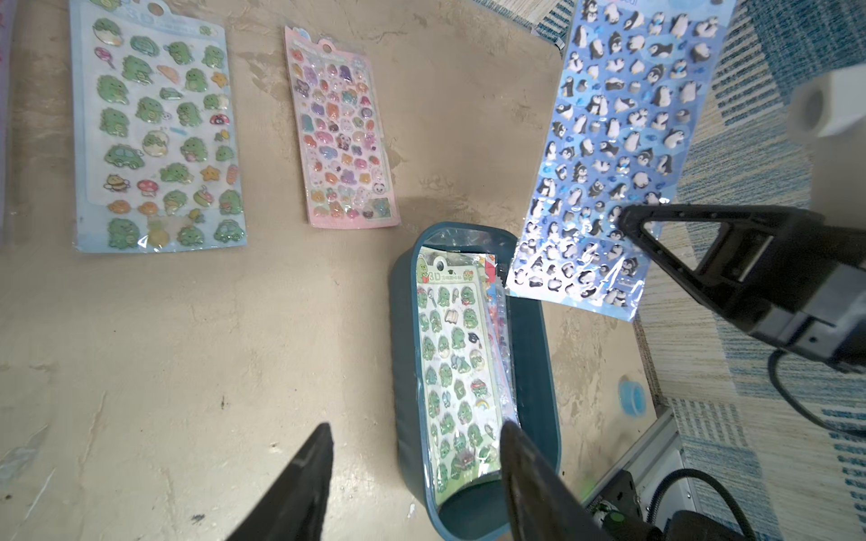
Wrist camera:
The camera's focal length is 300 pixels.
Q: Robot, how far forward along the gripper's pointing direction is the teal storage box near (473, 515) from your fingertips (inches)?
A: 3 in
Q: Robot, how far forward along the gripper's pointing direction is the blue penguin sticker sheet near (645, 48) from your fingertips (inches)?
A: 7 in
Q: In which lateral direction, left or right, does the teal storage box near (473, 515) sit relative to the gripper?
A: right
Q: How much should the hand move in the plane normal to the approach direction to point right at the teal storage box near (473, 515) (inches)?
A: right 2 in / down 8 in
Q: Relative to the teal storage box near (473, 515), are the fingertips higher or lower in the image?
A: higher
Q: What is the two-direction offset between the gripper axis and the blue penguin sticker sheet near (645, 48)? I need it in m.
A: right 0.15 m / up 0.12 m
